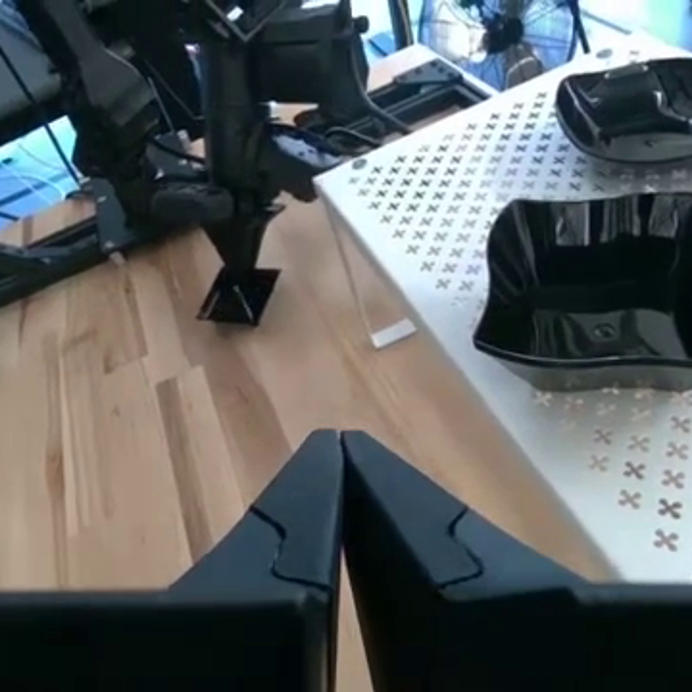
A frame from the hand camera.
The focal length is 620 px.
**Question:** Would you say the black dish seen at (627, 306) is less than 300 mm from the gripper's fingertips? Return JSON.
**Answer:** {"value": true}

